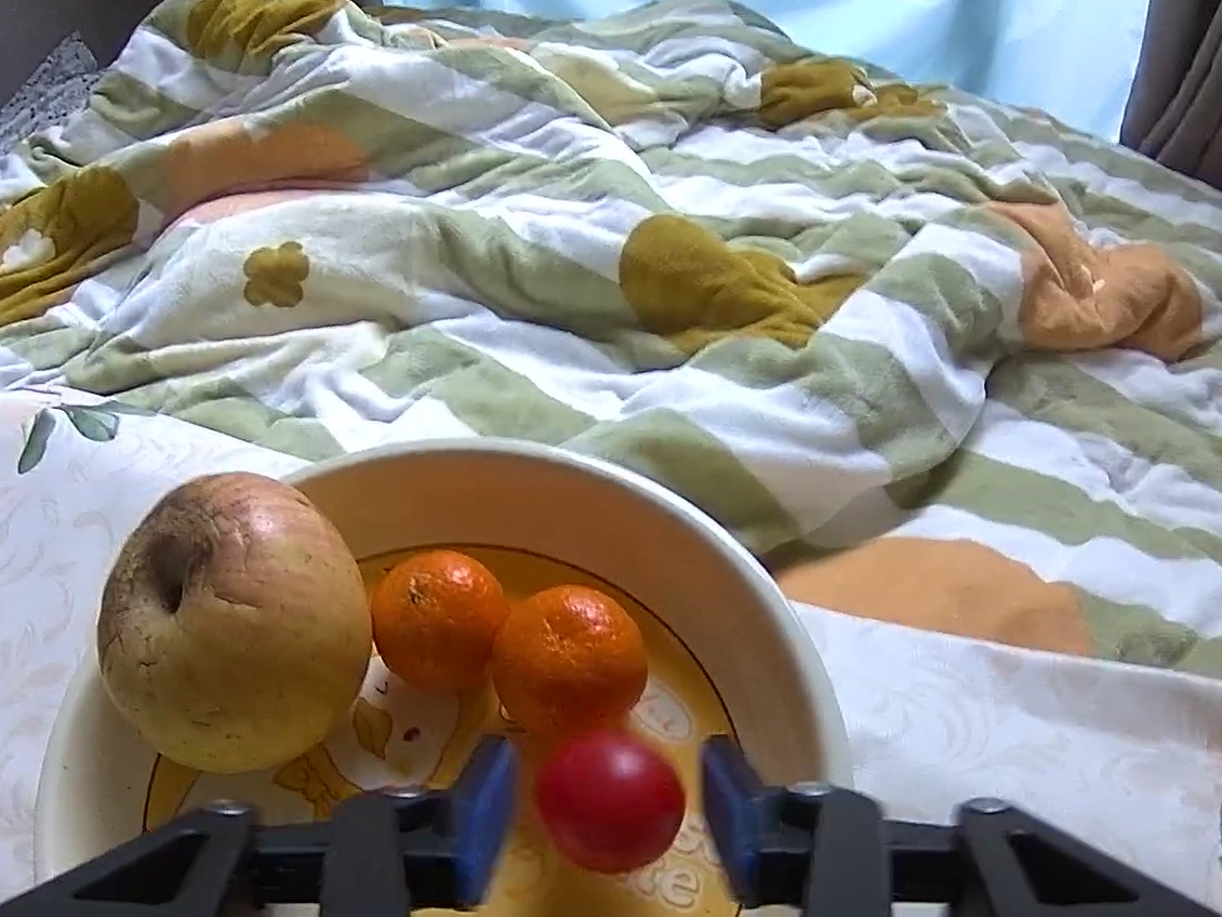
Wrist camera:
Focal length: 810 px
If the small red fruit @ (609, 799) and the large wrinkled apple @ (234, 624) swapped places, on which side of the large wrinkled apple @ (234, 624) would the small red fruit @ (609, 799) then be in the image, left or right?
left
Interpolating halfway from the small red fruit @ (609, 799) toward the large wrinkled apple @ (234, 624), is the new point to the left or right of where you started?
left
